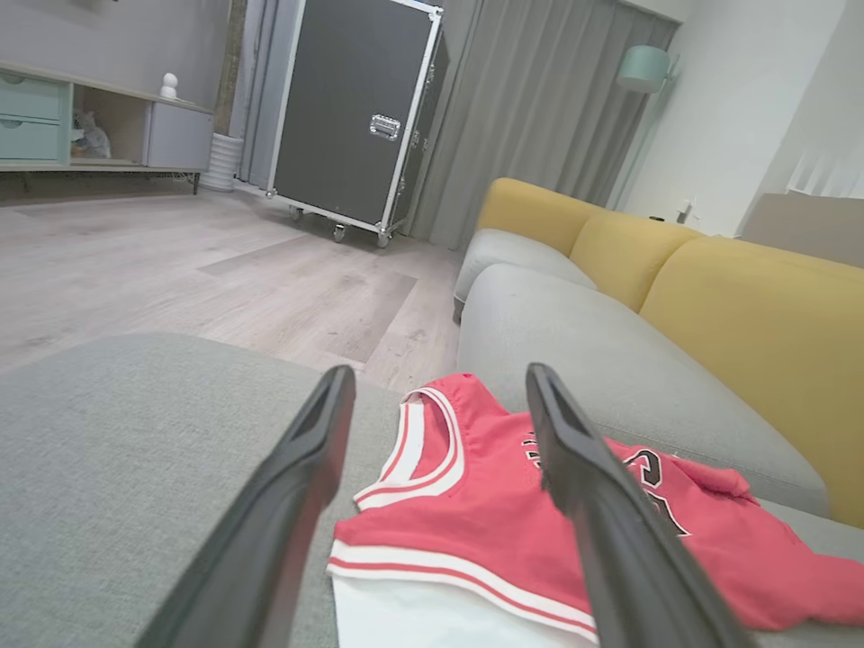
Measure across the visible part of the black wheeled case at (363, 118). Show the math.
Physical span ≈ 71.4 cm
Opposite edges: (283, 103), (414, 128)
Span in the image = √((414 - 283)² + (128 - 103)²) = 133 px
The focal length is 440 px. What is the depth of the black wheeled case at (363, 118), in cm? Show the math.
Depth = focal length · physical span / span in the image = 440 · 71.4 / 133 = 236.2 cm
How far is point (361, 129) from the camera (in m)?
2.352
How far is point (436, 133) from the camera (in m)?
3.329
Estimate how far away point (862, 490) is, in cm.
66.1
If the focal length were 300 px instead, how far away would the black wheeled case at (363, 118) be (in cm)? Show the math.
Depth = focal length · physical span / span in the image = 300 · 71.4 / 133 = 161.1 cm
